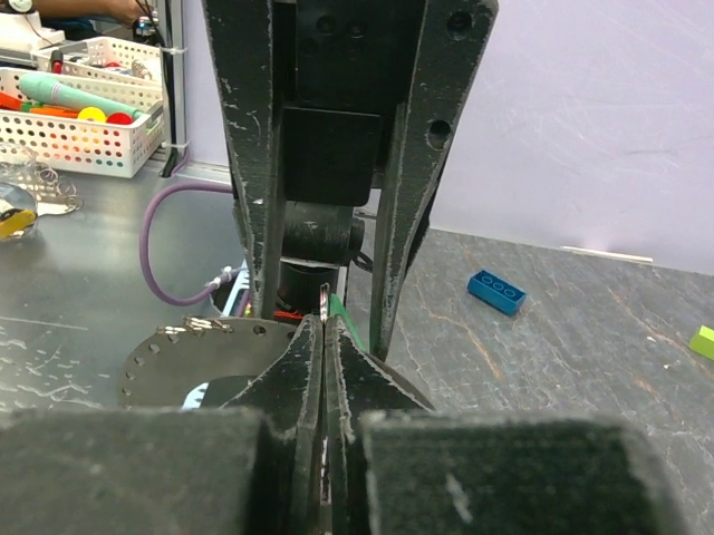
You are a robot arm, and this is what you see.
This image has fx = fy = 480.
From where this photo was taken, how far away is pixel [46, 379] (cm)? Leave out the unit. 39.9
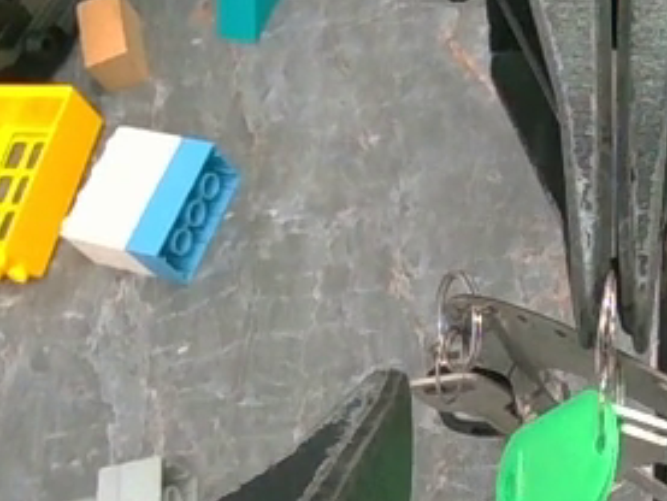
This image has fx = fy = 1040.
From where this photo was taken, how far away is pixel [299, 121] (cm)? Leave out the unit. 55.9
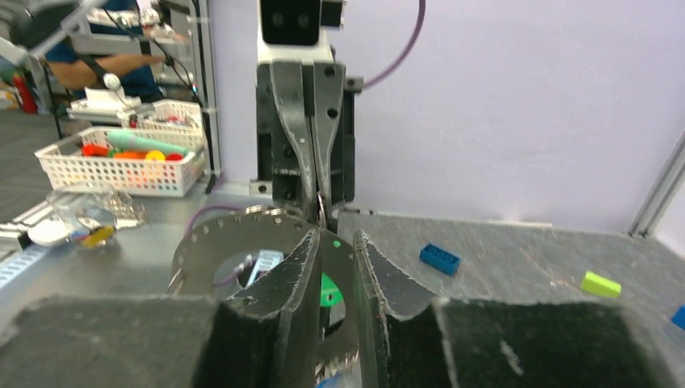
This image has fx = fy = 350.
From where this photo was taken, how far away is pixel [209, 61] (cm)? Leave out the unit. 68.8
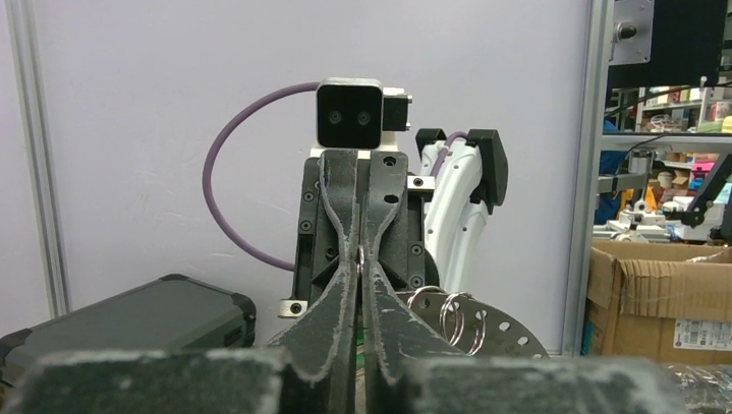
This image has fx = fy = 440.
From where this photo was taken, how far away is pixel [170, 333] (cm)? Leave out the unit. 66.4
